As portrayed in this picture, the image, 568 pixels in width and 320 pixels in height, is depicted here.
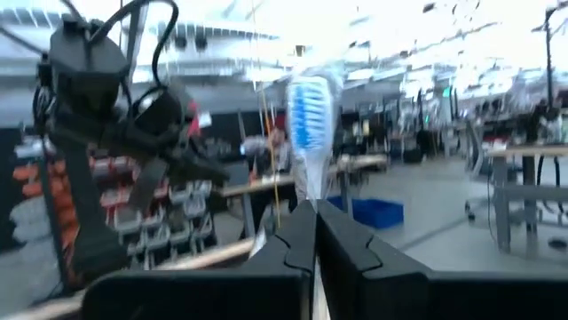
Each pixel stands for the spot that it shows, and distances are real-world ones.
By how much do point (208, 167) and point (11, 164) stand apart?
251.3 cm

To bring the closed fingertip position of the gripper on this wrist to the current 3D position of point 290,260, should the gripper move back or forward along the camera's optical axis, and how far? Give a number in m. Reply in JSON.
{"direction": "back", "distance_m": 0.047}

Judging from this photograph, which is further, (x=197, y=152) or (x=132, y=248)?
(x=132, y=248)

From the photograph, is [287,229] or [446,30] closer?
[287,229]

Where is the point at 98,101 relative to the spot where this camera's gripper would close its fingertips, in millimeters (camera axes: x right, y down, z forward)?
(-201, -80, 182)

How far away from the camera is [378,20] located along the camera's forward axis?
4.28 metres

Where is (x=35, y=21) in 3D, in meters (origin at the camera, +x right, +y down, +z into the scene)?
(-2.090, -1.178, 2.383)

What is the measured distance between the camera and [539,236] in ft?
7.83

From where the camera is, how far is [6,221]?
2054mm

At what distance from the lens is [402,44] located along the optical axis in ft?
15.29

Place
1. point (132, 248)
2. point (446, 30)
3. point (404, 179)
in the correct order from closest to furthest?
point (132, 248) → point (446, 30) → point (404, 179)

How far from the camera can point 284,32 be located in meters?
3.67

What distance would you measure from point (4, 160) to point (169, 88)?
2528 mm

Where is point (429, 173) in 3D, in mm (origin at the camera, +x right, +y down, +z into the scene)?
(2640, 210, 5229)

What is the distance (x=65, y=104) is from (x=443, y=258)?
102.99 inches

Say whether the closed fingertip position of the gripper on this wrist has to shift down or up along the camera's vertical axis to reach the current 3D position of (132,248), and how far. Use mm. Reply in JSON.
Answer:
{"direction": "down", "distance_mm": 575}

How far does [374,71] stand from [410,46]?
0.67 metres

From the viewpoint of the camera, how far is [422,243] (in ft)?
8.54

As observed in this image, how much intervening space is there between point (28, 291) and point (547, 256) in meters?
3.85

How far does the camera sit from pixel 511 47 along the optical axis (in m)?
4.14

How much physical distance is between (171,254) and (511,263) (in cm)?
245.9

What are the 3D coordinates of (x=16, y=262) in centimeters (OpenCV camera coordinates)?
(-198.5, 74.0, 209.9)

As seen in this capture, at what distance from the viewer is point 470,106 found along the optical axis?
4694 millimetres

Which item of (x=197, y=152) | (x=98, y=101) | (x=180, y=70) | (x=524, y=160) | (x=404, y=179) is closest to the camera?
(x=98, y=101)

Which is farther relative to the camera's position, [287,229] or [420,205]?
[420,205]

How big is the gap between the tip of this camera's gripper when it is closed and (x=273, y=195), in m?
2.65

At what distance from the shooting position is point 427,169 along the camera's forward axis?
533.1 centimetres
